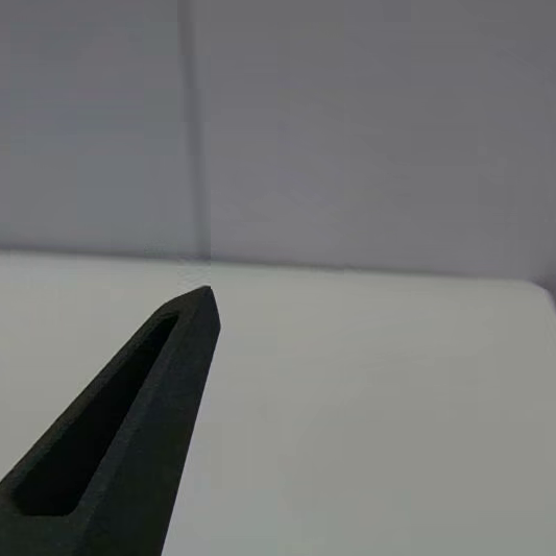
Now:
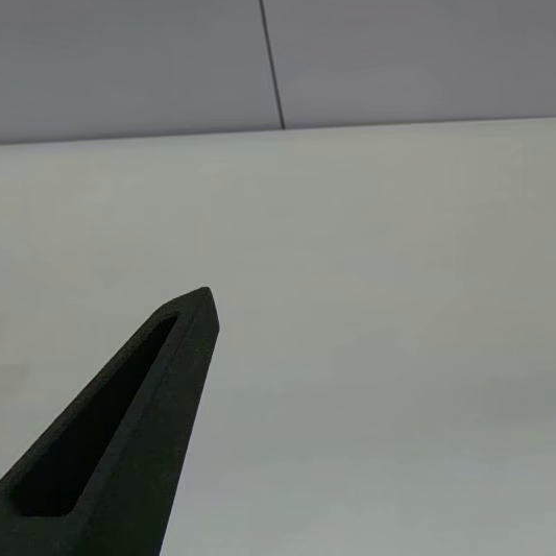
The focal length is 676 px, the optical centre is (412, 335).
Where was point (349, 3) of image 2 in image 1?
[279, 161]
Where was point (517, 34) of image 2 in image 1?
[435, 203]
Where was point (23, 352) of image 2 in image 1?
out of view
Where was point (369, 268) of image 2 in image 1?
[278, 437]
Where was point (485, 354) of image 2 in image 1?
[383, 547]
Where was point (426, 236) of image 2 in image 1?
[335, 402]
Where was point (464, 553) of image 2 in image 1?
out of view
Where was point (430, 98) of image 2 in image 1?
[350, 249]
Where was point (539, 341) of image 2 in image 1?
[435, 534]
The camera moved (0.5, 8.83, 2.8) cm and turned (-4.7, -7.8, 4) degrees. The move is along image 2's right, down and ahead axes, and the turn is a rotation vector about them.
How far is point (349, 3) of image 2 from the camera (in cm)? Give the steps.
Same point in image 1: (279, 161)
Lens distortion: small
With the camera's turn undone = (279, 161) rotated by (4.7, 7.8, -4) degrees = (357, 111)
Shift in y = 111 - 3 = 108 px
Pixels from centre = 111 - 335 = -224 px
Depth = (focal length * move down - pixels from centre * move ahead) / shift = (676 * 8.83 - (-224) * 2.8) / 108 = (5969.08 - (-627.2)) / 108 = 6596.28 / 108 = 61.1 cm
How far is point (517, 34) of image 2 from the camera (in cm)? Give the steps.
Same point in image 1: (435, 203)
Lens distortion: small
With the camera's turn undone = (435, 203) rotated by (4.7, 7.8, -4) degrees = (518, 138)
Shift in y = 138 - 34 = 104 px
Pixels from centre = 138 - 335 = -197 px
Depth = (focal length * move down - pixels from centre * move ahead) / shift = (676 * 8.83 - (-197) * 2.8) / 104 = (5969.08 - (-551.6)) / 104 = 6520.68 / 104 = 62.7 cm
